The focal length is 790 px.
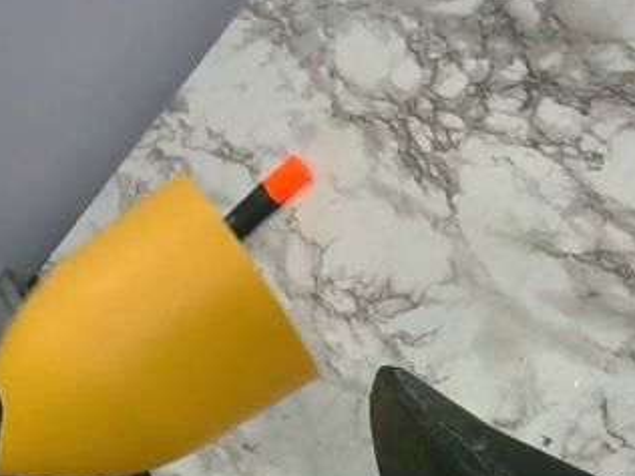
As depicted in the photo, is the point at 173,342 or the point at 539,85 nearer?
the point at 173,342

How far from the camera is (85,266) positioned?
0.784 feet

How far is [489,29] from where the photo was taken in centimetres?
58.6

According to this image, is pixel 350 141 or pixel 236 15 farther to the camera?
pixel 236 15

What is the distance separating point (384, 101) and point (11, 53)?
1.203ft

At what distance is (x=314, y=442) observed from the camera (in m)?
0.507

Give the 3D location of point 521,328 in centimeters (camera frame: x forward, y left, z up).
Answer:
(46.5, -11.5, -5.2)

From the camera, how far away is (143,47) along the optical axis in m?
0.802

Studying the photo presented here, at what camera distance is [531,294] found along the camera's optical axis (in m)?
0.472

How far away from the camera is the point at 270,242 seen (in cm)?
61.5

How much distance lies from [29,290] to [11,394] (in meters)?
0.611

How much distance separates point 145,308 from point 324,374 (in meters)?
0.317

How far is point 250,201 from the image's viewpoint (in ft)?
2.054

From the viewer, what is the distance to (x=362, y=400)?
0.501 m

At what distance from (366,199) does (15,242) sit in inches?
17.08

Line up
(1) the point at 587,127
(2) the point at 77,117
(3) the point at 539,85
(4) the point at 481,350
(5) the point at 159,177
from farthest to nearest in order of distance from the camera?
1. (2) the point at 77,117
2. (5) the point at 159,177
3. (3) the point at 539,85
4. (1) the point at 587,127
5. (4) the point at 481,350

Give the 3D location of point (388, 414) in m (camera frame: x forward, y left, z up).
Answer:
(0.136, -0.012, -0.030)

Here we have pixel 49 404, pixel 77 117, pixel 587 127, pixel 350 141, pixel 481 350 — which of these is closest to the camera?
pixel 49 404

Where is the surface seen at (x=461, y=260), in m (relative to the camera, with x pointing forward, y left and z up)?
(0.509, -0.088, -0.014)

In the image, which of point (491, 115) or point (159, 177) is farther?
point (159, 177)

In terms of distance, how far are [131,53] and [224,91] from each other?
0.126 metres

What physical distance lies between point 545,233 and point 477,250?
0.138 feet

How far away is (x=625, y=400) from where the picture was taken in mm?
415
